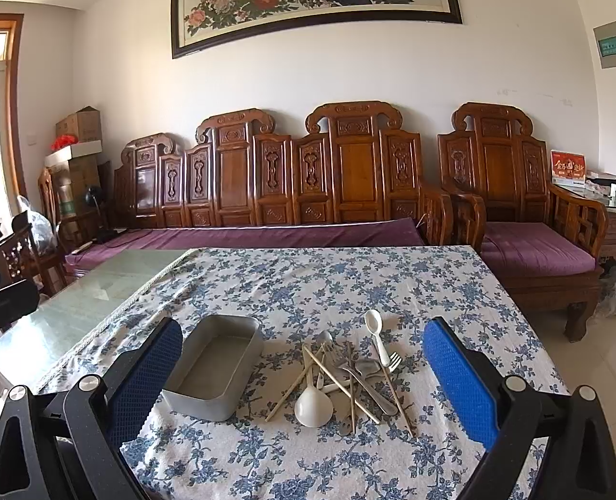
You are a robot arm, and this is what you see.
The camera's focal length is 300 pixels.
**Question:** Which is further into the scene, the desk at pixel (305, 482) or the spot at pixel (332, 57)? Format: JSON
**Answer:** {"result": "spot at pixel (332, 57)"}

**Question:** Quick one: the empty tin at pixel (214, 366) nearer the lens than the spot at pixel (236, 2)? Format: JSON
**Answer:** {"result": true}

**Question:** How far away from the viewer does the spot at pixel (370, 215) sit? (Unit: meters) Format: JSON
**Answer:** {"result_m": 1.53}

